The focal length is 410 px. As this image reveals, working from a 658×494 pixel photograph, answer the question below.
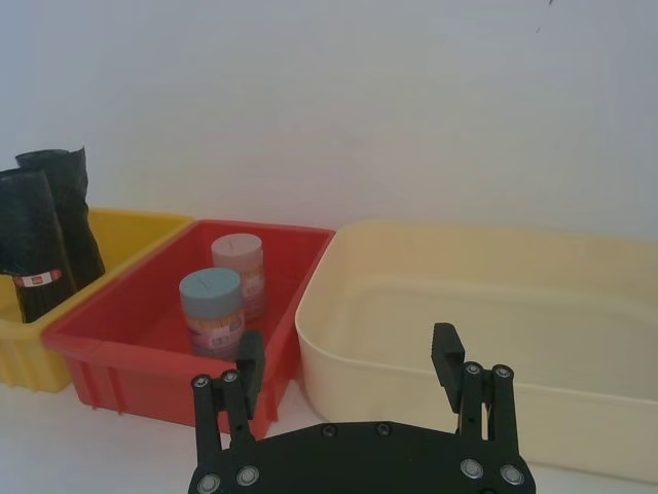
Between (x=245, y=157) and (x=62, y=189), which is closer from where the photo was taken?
(x=62, y=189)

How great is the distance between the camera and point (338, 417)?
11.50 inches

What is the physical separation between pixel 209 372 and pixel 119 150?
446 millimetres

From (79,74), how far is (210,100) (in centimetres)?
19.1

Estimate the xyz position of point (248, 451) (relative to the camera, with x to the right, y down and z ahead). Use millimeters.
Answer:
(-21, 54, 106)

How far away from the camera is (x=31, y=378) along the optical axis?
330 mm

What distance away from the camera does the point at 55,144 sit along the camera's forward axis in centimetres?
59.5

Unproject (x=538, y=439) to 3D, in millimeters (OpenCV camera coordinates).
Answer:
(135, 125, 260)

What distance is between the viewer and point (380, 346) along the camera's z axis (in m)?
0.391

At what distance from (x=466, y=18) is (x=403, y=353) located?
35.4 centimetres

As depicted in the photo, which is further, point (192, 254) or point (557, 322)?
point (192, 254)

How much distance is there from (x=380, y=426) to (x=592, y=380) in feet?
1.062

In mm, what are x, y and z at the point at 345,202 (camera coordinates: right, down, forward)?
(22, -58, 536)

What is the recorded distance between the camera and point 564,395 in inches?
9.24

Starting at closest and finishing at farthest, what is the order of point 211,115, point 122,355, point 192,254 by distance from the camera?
point 122,355, point 192,254, point 211,115

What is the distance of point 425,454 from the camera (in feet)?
0.340

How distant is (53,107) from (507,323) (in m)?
0.657

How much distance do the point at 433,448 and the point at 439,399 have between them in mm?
158

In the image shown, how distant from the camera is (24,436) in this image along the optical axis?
0.297 metres

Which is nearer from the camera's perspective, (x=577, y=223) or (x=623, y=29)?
(x=623, y=29)

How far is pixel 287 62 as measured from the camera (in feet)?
1.577

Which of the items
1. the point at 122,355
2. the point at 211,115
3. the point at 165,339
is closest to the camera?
the point at 122,355

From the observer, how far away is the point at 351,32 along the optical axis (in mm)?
454
